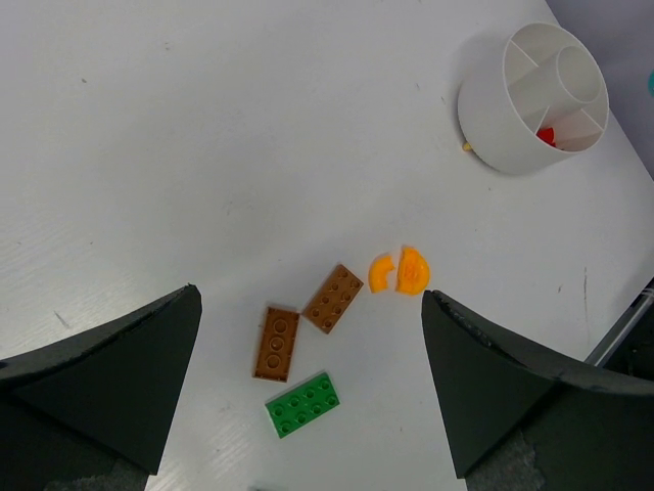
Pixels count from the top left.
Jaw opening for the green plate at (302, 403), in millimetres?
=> 35 mm
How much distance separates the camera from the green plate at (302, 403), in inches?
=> 14.4 in
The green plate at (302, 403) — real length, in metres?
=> 0.064 m
